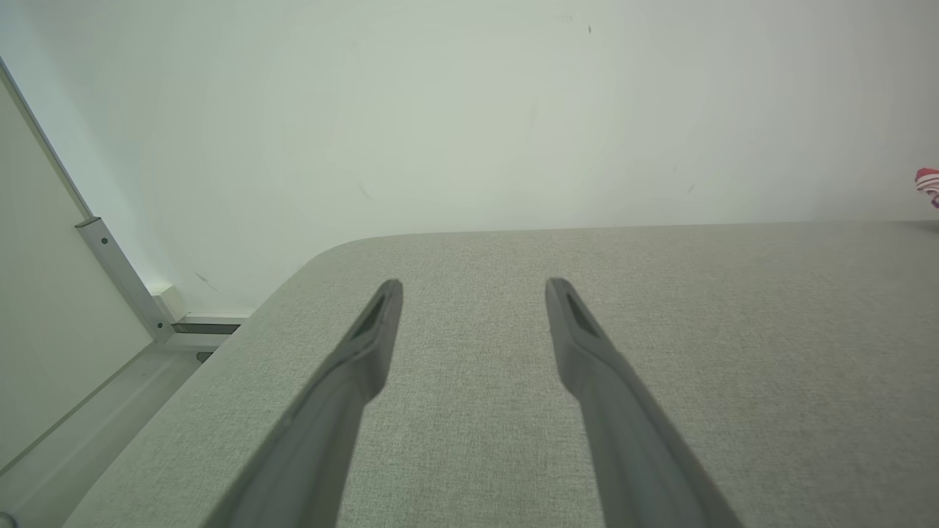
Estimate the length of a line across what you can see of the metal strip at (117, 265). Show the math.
Physical span ≈ 32.0 cm
Edges: (87, 220), (166, 339)
Span in the image = √((166 − 87)² + (339 − 220)²) = 143 px
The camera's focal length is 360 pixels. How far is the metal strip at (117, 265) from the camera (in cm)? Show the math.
Depth = focal length × physical span / span in the image = 360 × 32.0 / 143 = 80.6 cm
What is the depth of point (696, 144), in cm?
58.3
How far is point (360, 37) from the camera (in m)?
0.565
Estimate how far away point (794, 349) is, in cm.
26.1
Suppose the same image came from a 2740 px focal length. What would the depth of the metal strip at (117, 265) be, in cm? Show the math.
Depth = focal length × physical span / span in the image = 2740 × 32.0 / 143 = 613.1 cm
